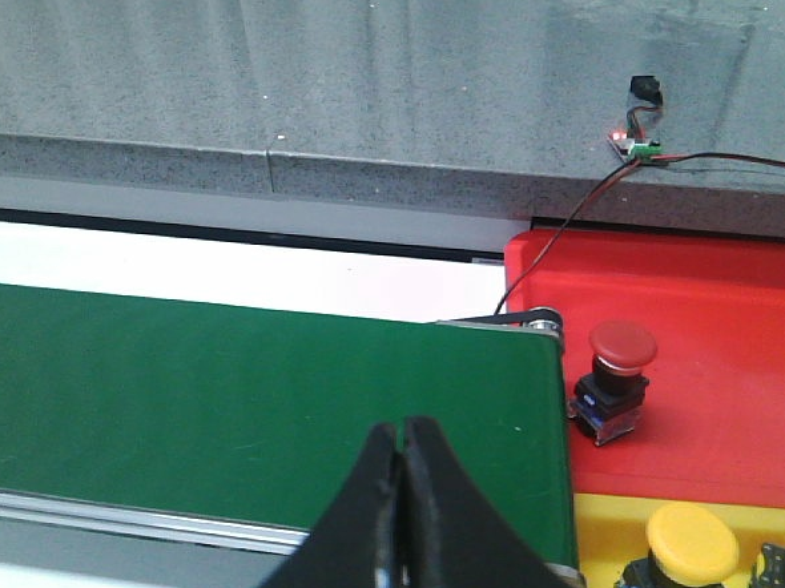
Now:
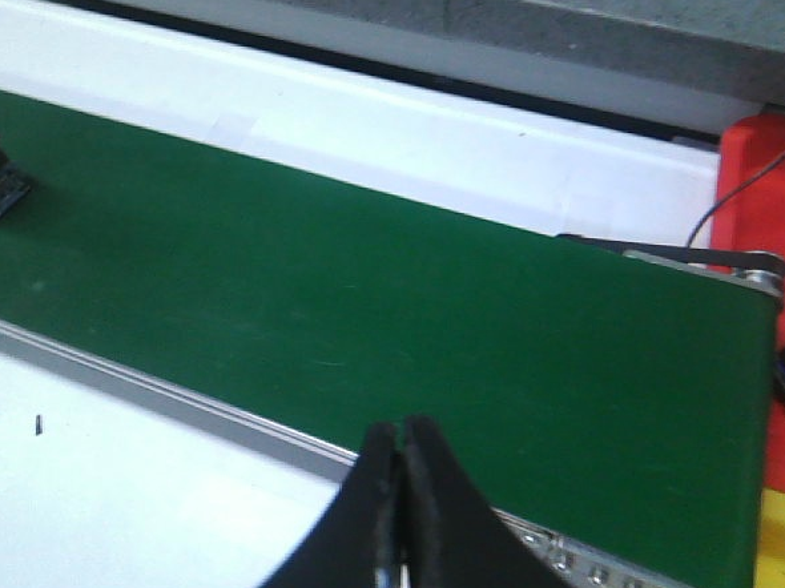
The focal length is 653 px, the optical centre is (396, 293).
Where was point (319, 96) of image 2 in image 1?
[166, 257]
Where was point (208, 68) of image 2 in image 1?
[55, 246]
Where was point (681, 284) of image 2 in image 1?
[484, 337]
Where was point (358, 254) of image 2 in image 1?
[206, 352]
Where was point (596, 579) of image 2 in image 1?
hidden
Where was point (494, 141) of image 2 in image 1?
[327, 275]
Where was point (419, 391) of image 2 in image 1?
[272, 452]
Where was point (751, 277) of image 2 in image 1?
[535, 326]
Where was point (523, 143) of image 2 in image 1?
[352, 273]
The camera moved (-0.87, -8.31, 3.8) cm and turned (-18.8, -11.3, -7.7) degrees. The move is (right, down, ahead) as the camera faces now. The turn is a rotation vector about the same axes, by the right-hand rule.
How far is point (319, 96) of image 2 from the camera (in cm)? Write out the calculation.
In image 1: (166, 257)
Lens distortion: small
With the camera's turn undone = (166, 257) rotated by (18.8, 11.3, 7.7) degrees = (313, 13)
Shift in y = 13 - 96 = -83 px
Pixels from centre = 13 - 293 = -280 px
Depth = (focal length × move down - pixels from centre × move ahead) / shift = (653 × (-8.31) - (-280) × 3.8) / (-83) = (-5426.43 - (-1064)) / (-83) = -4362.43 / (-83) = 52.6 cm
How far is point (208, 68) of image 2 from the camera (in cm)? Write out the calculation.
In image 1: (55, 246)
Lens distortion: small
With the camera's turn undone = (55, 246) rotated by (18.8, 11.3, 7.7) degrees = (207, -9)
Shift in y = -9 - 68 = -77 px
Pixels from centre = -9 - 293 = -302 px
Depth = (focal length × move down - pixels from centre × move ahead) / shift = (653 × (-8.31) - (-302) × 3.8) / (-77) = (-5426.43 - (-1147.6)) / (-77) = -4278.83 / (-77) = 55.6 cm
